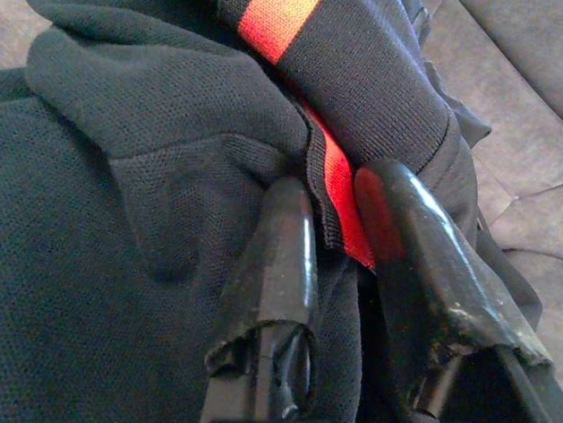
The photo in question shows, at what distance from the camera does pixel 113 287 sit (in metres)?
0.08

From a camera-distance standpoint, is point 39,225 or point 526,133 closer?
point 39,225

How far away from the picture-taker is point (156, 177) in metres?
0.08

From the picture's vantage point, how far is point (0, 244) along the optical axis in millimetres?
67

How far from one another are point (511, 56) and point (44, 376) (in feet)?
3.16

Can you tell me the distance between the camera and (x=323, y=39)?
93 millimetres

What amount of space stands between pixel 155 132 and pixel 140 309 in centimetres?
4.2

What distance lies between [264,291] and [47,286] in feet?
0.14

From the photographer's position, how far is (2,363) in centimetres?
6.1

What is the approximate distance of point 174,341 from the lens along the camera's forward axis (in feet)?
0.28

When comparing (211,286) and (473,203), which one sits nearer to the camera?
(211,286)

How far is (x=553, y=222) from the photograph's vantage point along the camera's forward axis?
0.86m

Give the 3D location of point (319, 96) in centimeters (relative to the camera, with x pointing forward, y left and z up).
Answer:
(9.9, -1.0, 3.1)

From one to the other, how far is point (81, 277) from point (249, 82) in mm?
57

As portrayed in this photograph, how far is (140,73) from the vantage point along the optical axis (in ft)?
0.26

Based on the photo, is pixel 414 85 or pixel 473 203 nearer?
pixel 414 85

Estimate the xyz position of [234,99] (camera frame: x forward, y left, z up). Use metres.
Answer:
(0.083, 0.011, 0.026)
